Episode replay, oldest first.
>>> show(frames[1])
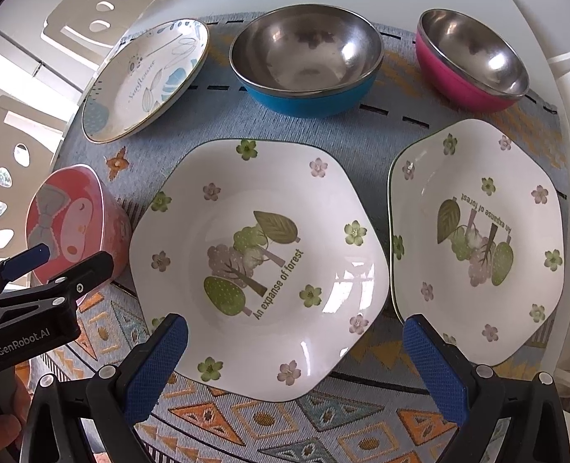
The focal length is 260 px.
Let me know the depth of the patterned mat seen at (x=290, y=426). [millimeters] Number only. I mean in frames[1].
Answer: 175
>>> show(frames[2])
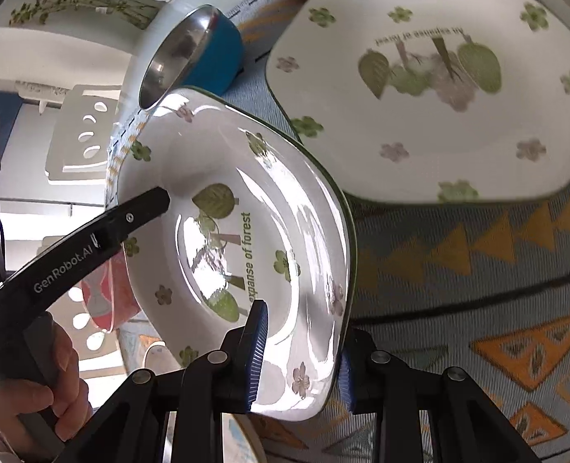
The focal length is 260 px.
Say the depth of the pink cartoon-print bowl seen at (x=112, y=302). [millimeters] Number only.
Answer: 239
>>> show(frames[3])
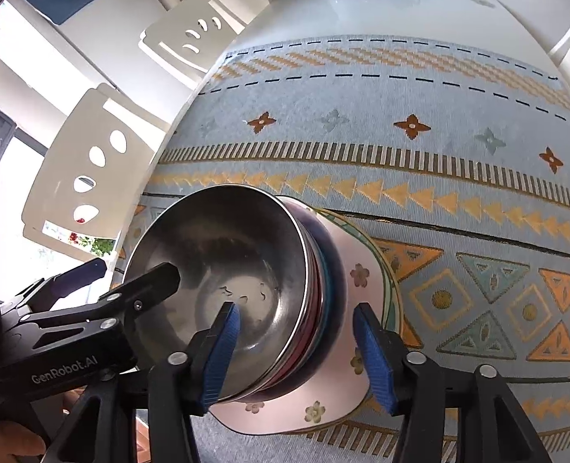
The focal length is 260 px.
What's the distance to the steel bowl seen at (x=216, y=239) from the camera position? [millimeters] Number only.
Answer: 158
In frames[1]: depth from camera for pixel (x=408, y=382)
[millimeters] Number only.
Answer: 166
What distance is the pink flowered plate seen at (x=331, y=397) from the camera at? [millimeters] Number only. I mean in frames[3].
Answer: 146
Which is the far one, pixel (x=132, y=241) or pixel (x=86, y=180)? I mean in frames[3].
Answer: pixel (x=86, y=180)
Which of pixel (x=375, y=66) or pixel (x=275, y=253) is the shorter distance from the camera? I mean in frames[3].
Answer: pixel (x=275, y=253)
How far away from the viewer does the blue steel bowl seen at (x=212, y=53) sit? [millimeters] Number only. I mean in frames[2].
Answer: 174
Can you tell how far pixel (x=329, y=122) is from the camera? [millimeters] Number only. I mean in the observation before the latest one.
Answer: 146
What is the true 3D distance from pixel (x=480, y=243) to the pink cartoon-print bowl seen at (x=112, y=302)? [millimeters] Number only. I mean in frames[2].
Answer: 337
